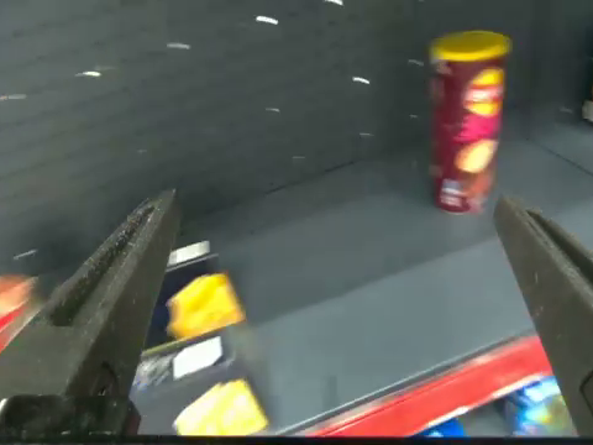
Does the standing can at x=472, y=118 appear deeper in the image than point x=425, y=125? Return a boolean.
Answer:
False
